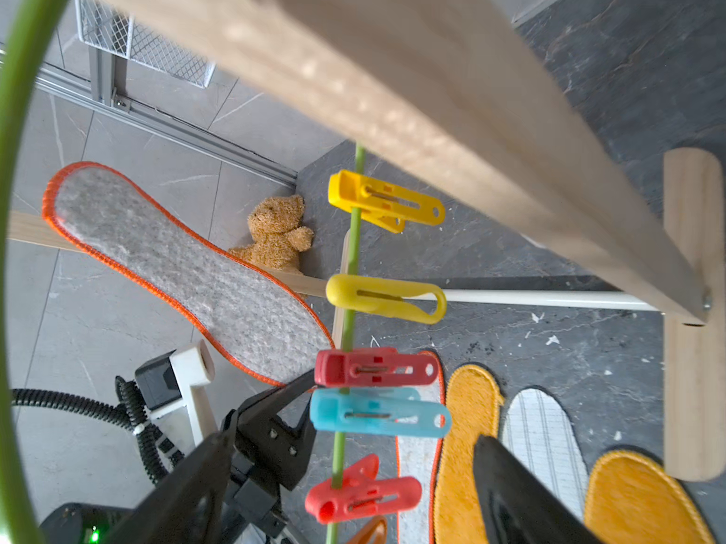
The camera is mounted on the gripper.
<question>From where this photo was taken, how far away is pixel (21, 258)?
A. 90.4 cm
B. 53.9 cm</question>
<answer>B.</answer>
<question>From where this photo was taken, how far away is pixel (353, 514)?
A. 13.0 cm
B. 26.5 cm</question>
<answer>A.</answer>
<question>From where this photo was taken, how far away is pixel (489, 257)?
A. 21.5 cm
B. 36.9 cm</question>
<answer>B.</answer>
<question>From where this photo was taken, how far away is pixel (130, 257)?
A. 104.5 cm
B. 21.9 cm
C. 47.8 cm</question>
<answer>B.</answer>
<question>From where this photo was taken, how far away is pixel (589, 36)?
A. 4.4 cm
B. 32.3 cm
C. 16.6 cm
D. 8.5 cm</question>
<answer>B.</answer>
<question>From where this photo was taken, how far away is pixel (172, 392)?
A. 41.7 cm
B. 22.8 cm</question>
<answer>B.</answer>
